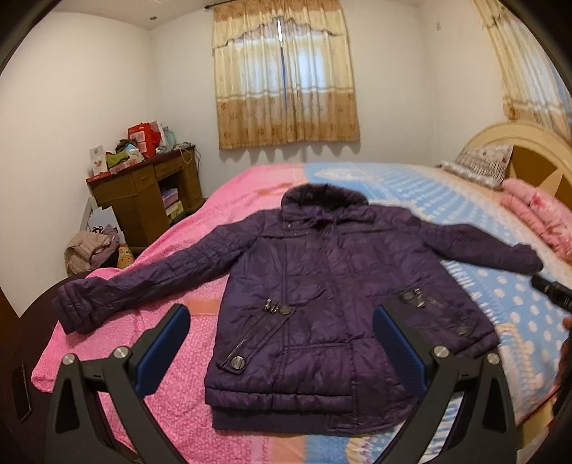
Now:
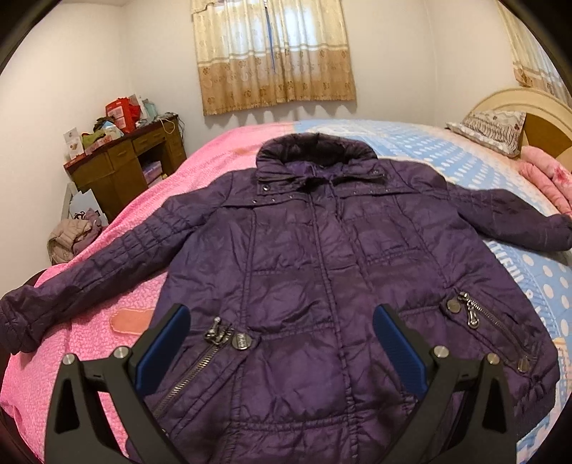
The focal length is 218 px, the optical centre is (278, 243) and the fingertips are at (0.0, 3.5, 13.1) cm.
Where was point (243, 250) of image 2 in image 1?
[280, 263]
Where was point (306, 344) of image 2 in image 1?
[322, 311]
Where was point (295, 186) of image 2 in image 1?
[310, 224]
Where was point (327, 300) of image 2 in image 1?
[332, 289]
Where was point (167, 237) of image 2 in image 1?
[226, 253]
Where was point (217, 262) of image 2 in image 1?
[265, 269]
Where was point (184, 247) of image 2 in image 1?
[240, 260]
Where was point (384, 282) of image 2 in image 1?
[365, 282]
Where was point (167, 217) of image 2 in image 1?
[221, 240]
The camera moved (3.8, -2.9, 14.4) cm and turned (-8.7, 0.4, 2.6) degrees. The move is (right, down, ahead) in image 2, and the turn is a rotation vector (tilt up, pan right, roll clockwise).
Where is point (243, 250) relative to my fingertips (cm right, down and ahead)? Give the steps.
Same point in image 1: (280, 263)
Lens distortion: small
Without the rotation = (280, 263) rotated by (8.7, -0.4, -2.6) degrees = (279, 230)
Parallax in x = 279 - 243 = 36 px
Pixels from centre = 279 - 278 = 1 px
Depth = (focal length · move right - pixels from centre · move ahead) / parallax = (218 · 3.8 - 1 · 14.4) / 36 = (828.4 - 14.4) / 36 = 814 / 36 = 22.6 cm
Right of the camera = (x - centre x) · depth / focal length = (243 - 278) · 22.6 / 218 = -3.6 cm
Down from the camera = (y - centre y) · depth / focal length = (250 - 243) · 22.6 / 218 = 0.7 cm
Offset = (right, down, depth) - fingertips = (-3.6, 0.7, 22.6) - (0.0, 3.5, 13.1) = (-3.6, -2.8, 9.5) cm
Between the fingers? no
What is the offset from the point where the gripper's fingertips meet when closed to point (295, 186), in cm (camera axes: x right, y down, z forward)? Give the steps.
Same point in image 1: (310, 224)
Lens distortion: too large to triangulate
Depth ≈ 33.6 cm
Right of the camera ≈ 2.6 cm
Down from the camera ≈ -9.2 cm
Offset = (right, down, depth) - fingertips = (2.6, -9.2, 33.6) - (0.0, 3.5, 13.1) = (2.6, -12.7, 20.5) cm
Between the fingers? no
